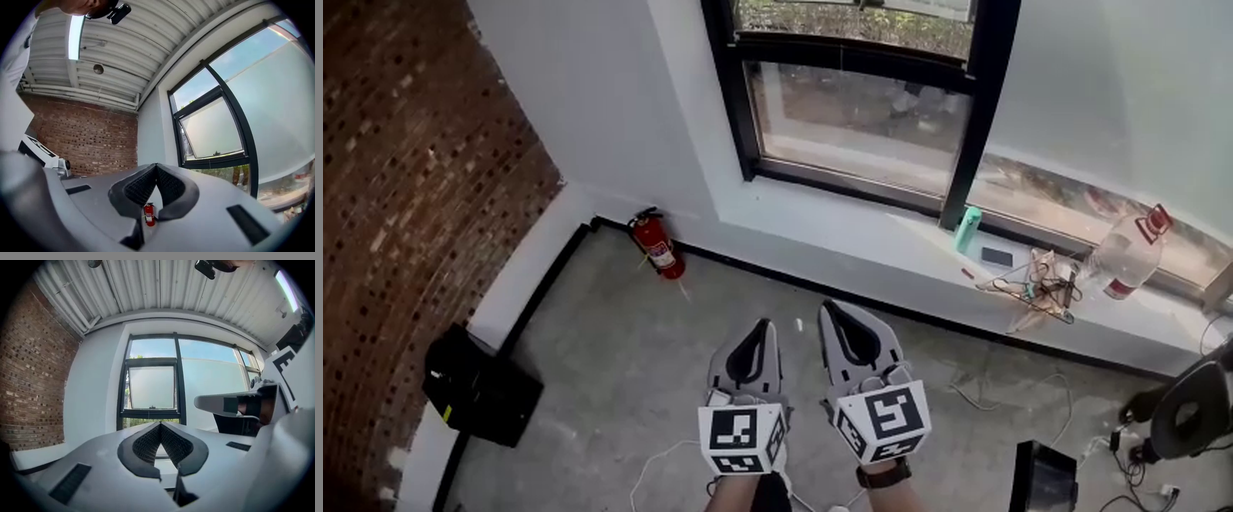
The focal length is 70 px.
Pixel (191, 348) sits 1.35m from the camera.
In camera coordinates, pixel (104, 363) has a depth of 0.88m.
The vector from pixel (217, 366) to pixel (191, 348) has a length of 0.64m.
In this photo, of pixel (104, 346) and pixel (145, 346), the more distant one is pixel (145, 346).
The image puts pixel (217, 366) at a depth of 1.24m.
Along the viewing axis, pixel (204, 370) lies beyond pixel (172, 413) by 0.23m.
